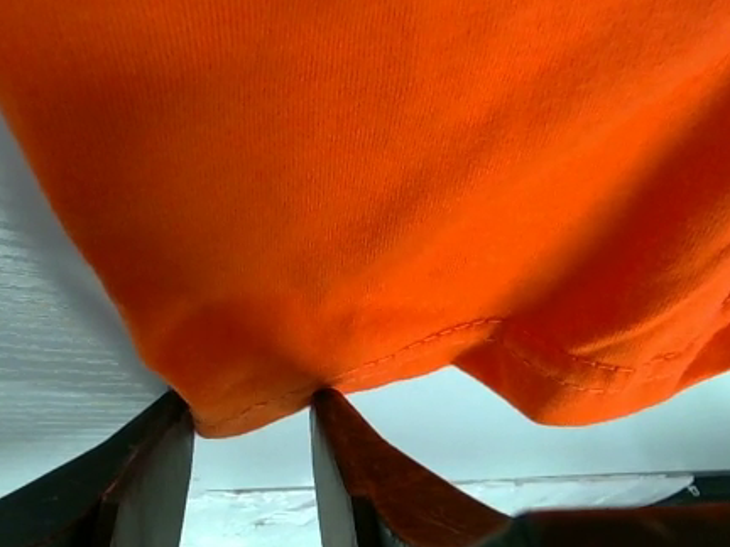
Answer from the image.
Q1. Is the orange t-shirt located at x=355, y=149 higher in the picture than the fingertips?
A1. Yes.

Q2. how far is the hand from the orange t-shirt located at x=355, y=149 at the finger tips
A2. About 0.075 meters.

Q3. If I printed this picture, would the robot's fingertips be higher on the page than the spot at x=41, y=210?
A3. No.

